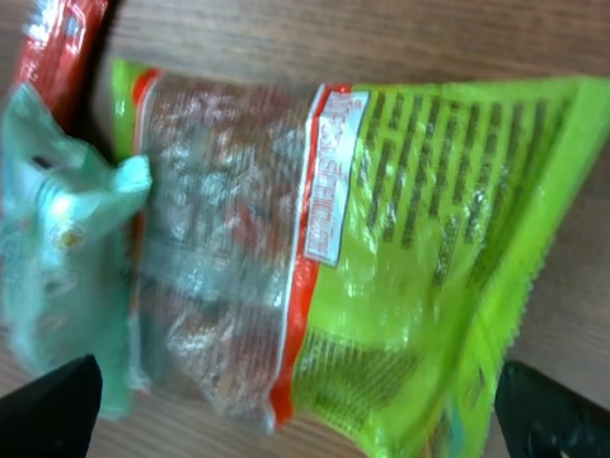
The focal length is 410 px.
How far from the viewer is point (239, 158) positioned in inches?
5.14

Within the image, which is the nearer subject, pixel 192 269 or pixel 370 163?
pixel 370 163

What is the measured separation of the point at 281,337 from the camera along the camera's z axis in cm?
12.9

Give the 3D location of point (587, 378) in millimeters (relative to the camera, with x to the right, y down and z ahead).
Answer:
(93, 49, 136)

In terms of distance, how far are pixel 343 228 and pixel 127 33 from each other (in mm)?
122

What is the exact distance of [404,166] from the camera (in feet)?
0.355

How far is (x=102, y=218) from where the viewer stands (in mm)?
133

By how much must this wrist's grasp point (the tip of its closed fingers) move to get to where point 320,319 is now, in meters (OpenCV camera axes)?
(0.006, -0.008, 0.028)

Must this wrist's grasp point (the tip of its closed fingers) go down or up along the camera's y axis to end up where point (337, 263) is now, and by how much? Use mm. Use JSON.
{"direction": "up", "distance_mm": 25}

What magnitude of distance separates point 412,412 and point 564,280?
6.5 cm

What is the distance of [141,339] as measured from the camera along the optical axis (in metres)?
0.158

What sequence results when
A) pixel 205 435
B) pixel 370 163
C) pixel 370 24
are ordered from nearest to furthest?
pixel 370 163, pixel 370 24, pixel 205 435

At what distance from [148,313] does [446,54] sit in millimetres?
136

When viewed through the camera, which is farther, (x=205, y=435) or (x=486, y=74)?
(x=205, y=435)

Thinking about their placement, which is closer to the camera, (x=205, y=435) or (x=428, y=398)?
(x=428, y=398)

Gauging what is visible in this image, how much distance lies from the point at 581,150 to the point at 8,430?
128mm

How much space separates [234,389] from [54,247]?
7.6 cm

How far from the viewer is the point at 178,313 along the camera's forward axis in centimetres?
14.2

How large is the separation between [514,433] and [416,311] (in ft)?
0.116

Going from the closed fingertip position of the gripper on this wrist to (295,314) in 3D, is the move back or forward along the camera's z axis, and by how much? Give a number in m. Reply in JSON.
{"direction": "forward", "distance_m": 0.031}

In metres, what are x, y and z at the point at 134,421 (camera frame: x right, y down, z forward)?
(-0.086, 0.097, 0.206)

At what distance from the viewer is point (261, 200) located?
0.417ft

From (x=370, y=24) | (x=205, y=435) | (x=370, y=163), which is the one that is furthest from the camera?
(x=205, y=435)

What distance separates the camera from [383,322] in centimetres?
11.6

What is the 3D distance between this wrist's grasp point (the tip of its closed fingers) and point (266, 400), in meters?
0.044

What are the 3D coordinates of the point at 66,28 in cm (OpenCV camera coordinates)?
(-9.6, -8.0, 16.2)

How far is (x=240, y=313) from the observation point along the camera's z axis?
13.3cm
